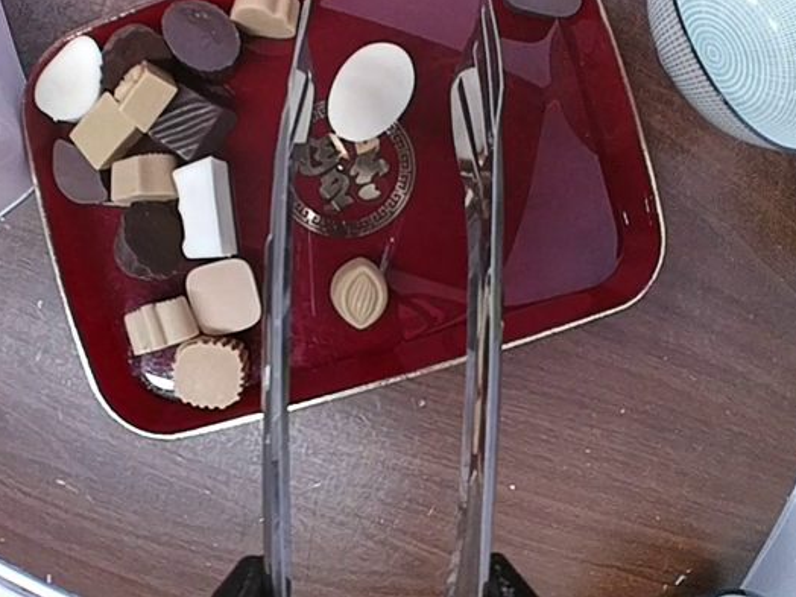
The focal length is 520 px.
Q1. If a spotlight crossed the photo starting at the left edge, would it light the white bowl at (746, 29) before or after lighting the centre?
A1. After

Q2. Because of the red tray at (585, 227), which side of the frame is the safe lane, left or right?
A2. Left

